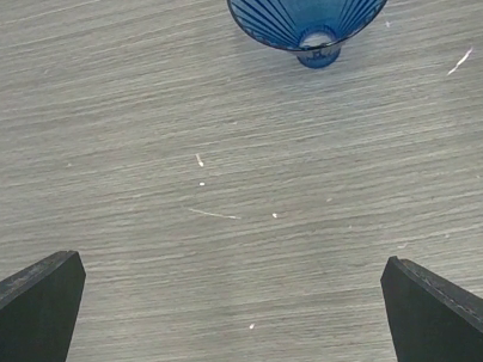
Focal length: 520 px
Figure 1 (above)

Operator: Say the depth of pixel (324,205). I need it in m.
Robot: Maybe 0.336 metres.
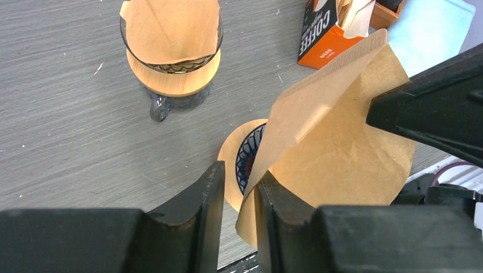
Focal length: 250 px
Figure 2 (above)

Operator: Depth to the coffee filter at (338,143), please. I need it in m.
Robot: Maybe 0.131 metres.
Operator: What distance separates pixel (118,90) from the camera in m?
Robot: It's about 0.411 metres away.
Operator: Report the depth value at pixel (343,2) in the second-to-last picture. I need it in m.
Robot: About 0.334 metres.
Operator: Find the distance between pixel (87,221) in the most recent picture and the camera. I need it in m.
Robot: About 0.033 metres.
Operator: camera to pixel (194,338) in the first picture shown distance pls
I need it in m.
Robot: Around 0.327 metres.
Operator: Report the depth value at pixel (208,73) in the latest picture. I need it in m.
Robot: Its depth is about 0.335 metres.
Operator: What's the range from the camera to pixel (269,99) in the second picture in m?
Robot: I'd say 0.462 metres.
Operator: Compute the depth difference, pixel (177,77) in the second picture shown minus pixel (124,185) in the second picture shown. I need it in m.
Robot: -0.067 metres, approximately.
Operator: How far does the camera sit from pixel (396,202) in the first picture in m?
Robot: About 0.327 metres from the camera.
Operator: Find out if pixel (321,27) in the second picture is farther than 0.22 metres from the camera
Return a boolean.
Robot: true
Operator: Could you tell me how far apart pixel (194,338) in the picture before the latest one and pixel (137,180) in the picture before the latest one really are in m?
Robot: Just about 0.119 metres.
